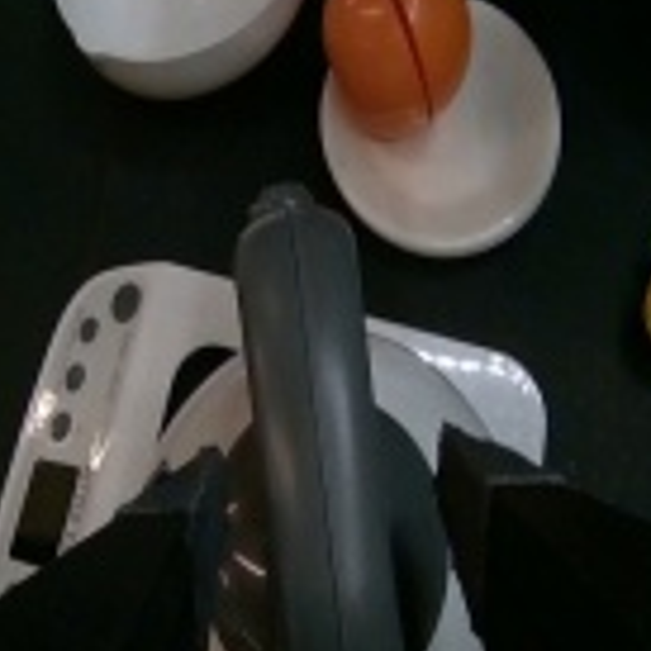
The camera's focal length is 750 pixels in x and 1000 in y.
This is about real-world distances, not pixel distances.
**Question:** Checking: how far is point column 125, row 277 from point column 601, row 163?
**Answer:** Straight line: 0.185 m.

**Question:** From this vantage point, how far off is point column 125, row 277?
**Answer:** Around 0.283 m.

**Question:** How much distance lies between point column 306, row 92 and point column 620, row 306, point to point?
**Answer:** I get 0.143 m.

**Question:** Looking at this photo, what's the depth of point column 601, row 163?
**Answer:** Its depth is about 0.294 m.

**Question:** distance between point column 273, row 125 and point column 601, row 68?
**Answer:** 0.134 m

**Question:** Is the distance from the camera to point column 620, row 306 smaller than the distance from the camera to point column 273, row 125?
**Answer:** Yes.

